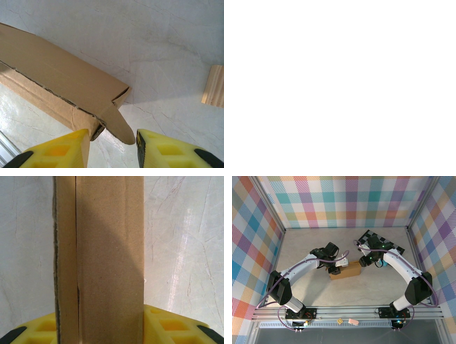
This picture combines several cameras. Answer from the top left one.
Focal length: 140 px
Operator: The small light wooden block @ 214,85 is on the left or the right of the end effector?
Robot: right
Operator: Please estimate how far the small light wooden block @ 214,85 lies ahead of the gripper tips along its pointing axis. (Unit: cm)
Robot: 11.3 centimetres
